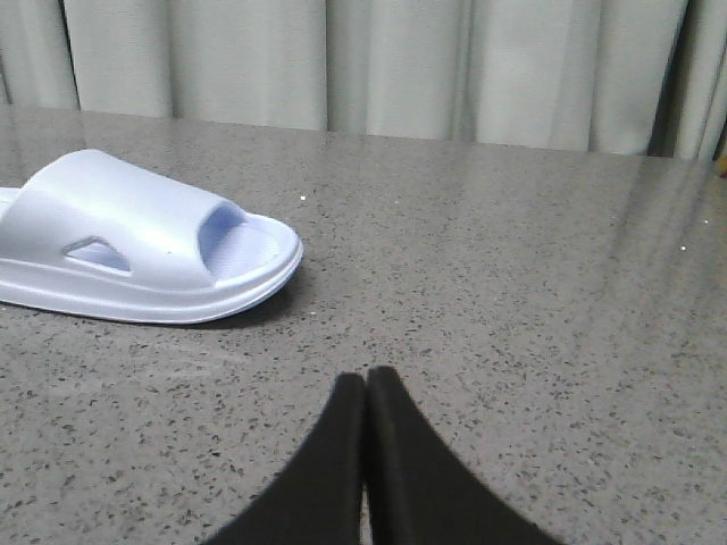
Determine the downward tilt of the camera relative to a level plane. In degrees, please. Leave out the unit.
29
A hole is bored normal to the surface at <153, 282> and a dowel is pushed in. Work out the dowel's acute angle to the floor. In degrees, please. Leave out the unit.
10
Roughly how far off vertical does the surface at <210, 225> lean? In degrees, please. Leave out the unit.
8
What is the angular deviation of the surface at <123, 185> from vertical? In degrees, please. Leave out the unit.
72
